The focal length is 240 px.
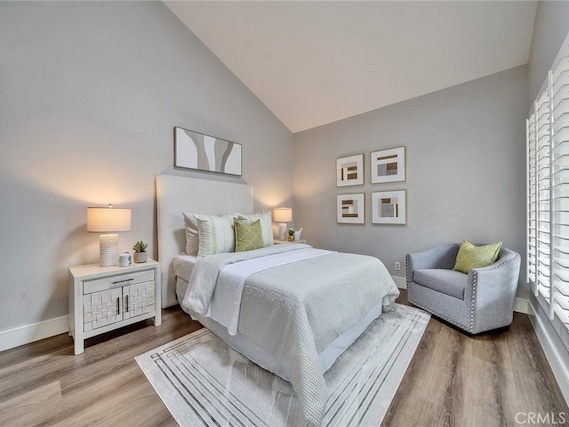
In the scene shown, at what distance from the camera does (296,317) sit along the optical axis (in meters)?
1.39

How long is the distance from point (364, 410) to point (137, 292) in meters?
2.10

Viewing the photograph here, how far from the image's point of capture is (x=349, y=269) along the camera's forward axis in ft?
6.38

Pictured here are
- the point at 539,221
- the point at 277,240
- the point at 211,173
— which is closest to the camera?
the point at 539,221

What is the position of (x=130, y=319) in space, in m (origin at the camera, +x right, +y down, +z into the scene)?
(-1.40, 0.97, 2.27)

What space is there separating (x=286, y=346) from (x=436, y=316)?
5.99 feet

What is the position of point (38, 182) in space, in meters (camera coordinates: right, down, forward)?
(-2.16, -0.27, 2.23)

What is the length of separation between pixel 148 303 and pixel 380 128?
3659 millimetres

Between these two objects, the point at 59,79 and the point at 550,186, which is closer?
the point at 550,186

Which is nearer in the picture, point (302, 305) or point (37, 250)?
point (302, 305)

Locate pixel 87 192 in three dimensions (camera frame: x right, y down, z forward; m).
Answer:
(-1.94, -0.21, 2.48)

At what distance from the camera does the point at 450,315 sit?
2.16 metres

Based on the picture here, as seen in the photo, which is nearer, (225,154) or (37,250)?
(37,250)

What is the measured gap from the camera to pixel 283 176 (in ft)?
14.6

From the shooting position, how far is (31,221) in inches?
86.8

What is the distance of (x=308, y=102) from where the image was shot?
383 cm

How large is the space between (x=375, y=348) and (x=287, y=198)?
305 centimetres

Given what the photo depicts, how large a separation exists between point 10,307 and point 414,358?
3.30 meters

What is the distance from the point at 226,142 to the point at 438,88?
2.94 meters

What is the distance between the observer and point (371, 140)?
360 cm

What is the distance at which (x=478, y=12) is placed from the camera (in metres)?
2.18

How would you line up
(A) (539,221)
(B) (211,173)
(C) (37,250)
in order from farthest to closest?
(B) (211,173) > (C) (37,250) > (A) (539,221)

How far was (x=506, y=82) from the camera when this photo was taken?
2.55 meters
